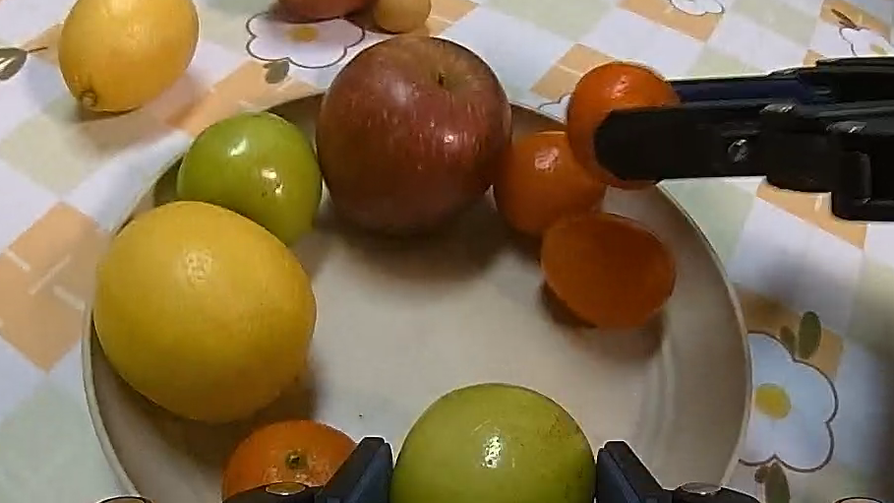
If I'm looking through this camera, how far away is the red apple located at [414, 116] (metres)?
0.21 m
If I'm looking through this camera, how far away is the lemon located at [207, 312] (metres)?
0.16 m
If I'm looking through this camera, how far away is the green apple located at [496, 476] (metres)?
0.13 m
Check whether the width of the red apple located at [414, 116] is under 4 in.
Yes
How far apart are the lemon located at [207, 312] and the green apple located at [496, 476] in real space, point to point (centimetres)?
8 cm
